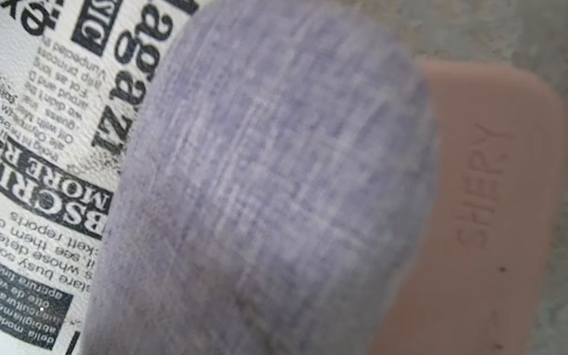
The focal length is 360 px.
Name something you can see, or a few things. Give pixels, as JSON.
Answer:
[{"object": "lavender case", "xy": [253, 217]}, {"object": "pink case", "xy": [459, 273]}]

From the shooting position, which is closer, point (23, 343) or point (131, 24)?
point (131, 24)

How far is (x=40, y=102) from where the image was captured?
8.4 cm

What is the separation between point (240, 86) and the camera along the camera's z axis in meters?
0.064

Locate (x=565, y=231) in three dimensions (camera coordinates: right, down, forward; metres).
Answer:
(0.072, 0.013, 0.125)

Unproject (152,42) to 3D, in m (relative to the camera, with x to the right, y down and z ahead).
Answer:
(-0.033, -0.032, 0.085)

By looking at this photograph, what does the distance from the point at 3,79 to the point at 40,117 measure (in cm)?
3.9

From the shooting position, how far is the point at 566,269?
4.93 inches

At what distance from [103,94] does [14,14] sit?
0.185 ft

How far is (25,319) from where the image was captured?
10.1 cm

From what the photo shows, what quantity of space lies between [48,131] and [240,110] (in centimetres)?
6.0

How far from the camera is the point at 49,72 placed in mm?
83

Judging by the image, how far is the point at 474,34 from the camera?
125 mm

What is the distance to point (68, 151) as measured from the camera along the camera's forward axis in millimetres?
88

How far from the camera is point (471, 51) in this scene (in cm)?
12.6
